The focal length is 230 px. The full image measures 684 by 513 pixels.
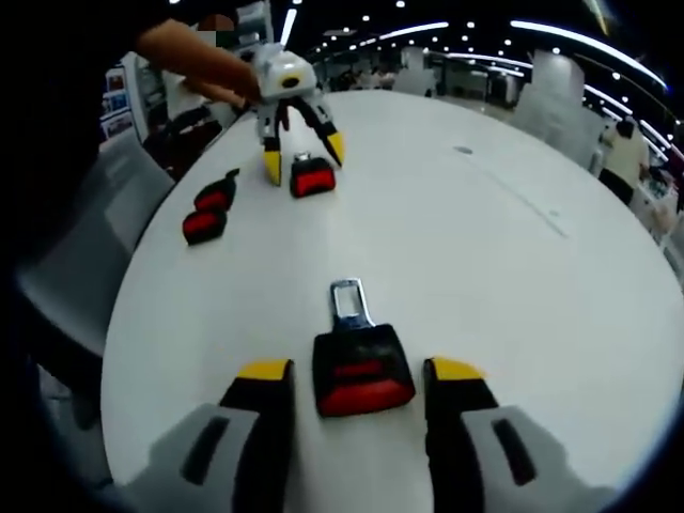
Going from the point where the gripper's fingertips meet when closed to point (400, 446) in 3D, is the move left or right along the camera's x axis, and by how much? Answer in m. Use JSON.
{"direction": "right", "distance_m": 0.023}

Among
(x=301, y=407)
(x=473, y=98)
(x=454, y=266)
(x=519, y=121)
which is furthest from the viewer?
(x=473, y=98)

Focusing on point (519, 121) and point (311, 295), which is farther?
point (519, 121)

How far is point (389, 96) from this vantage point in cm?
100.4

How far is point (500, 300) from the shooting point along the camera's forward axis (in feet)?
0.480

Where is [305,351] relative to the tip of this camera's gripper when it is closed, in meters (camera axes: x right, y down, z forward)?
(-0.033, -0.003, 0.010)

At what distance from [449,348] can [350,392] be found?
0.075 metres

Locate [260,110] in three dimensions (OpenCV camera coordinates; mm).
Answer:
(-126, -210, 245)

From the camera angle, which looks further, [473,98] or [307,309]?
[473,98]

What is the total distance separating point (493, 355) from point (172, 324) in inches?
10.16

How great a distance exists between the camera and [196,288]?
0.177 m

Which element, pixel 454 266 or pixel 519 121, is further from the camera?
pixel 519 121

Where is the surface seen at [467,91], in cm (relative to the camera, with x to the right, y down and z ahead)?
(301.1, -436.7, 396.1)

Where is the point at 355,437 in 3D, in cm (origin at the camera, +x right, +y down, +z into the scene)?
(0.3, 9.8, 9.7)

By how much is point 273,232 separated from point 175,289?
0.401ft

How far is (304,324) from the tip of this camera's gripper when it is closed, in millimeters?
47

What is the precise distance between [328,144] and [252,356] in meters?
0.273

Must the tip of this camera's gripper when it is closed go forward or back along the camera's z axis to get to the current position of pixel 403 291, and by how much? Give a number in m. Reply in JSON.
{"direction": "forward", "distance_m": 0.037}

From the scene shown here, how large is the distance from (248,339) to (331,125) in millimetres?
279

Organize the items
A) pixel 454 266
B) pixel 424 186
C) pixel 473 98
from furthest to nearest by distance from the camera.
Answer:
pixel 473 98, pixel 424 186, pixel 454 266

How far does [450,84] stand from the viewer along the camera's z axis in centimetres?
408.1

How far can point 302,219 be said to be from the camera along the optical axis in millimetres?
231

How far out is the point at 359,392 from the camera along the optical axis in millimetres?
89

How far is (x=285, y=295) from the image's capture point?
6.56 inches

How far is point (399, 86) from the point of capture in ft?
4.287

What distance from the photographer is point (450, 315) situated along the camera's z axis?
0.144 m

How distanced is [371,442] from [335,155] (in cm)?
32.0
